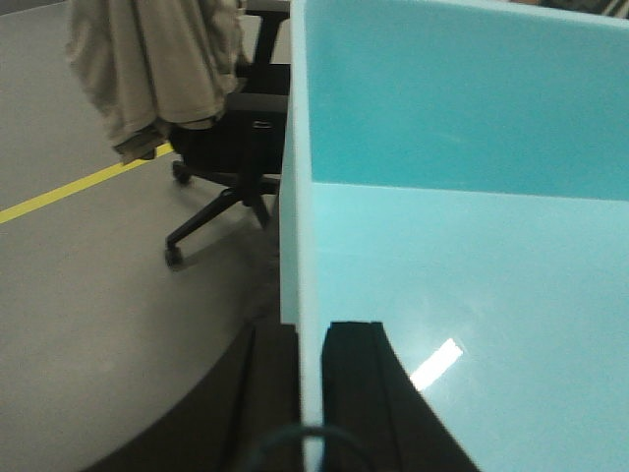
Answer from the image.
Can you tell me whether the spot at [61, 137] or the spot at [418, 300] is closer to the camera?
Answer:
In the comparison between the spot at [61, 137] and the spot at [418, 300], the closer to the camera is the spot at [418, 300].
Can you tell me whether the spot at [508, 308] or the spot at [59, 357] is closer to the camera?
Answer:
In the comparison between the spot at [508, 308] and the spot at [59, 357], the closer to the camera is the spot at [508, 308].
Can you tell me whether the spot at [167, 93] or the spot at [525, 209] is closer to the camera?
Answer:
In the comparison between the spot at [167, 93] and the spot at [525, 209], the closer to the camera is the spot at [525, 209].
what depth is the pale aqua-blue rectangular plastic bin @ [472, 247] at
Answer:
The camera is separated from the pale aqua-blue rectangular plastic bin @ [472, 247] by 0.236 meters.
